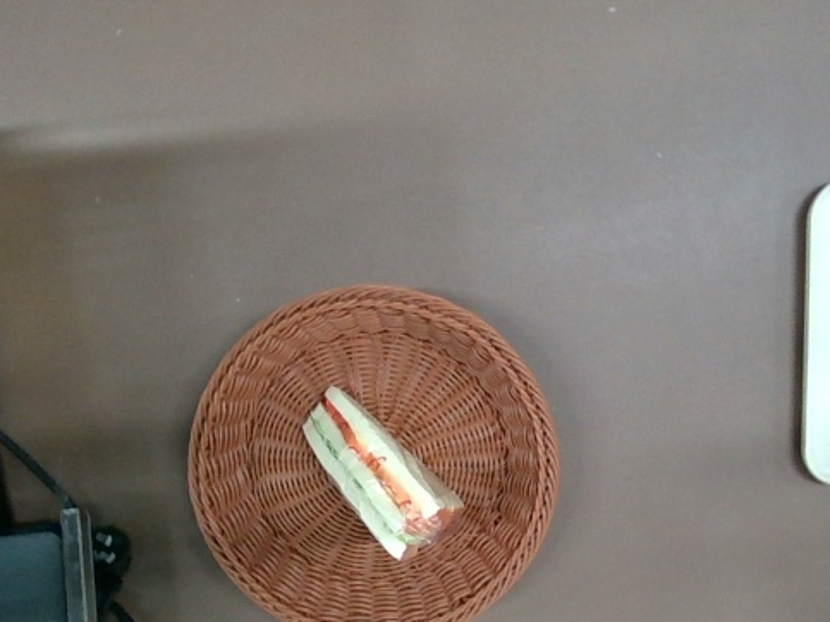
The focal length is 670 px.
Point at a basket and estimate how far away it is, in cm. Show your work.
Pixel: (428, 368)
Opposite edges: (189, 464), (557, 464)
Span in pixels = 557 − 189 = 368 px
Real span ≈ 29.5 cm
Distance from the camera = focal length × real span ÷ span in pixels = 670 × 29.5 ÷ 368 = 53.7 cm
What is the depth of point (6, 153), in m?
0.54
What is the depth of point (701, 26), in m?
0.55
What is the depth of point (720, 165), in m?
0.56
